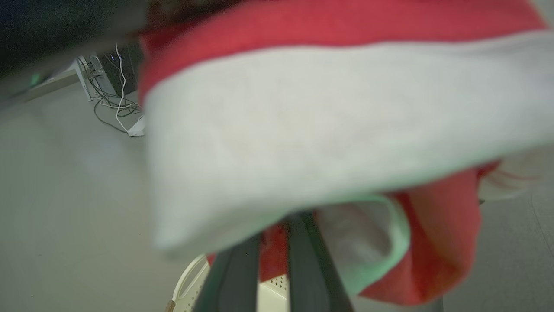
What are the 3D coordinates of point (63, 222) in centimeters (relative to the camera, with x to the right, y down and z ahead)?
(-75.2, 24.3, 71.5)

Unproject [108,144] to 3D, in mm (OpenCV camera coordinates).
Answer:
(-872, -50, 1085)

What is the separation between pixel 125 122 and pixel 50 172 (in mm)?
447

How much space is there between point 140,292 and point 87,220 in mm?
385

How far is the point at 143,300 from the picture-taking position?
51.6 cm

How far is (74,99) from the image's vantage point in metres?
1.649

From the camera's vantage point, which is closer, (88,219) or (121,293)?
(121,293)

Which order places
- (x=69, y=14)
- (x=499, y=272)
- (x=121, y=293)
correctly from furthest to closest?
(x=121, y=293), (x=499, y=272), (x=69, y=14)

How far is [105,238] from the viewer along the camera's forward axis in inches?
25.99

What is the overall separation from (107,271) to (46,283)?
0.571ft

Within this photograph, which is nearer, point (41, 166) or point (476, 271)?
point (476, 271)

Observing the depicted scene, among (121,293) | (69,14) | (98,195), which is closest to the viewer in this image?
(69,14)

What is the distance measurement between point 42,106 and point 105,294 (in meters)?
1.933

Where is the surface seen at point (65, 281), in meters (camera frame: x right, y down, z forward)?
(-0.591, 0.357, 0.556)

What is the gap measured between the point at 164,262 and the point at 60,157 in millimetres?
939

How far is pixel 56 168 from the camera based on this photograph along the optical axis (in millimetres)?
958

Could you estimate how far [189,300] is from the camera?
16.00 inches

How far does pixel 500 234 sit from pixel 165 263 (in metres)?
0.737

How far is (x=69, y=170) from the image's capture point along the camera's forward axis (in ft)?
3.091

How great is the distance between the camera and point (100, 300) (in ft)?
1.696

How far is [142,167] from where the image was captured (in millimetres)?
908

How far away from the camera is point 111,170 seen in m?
0.923
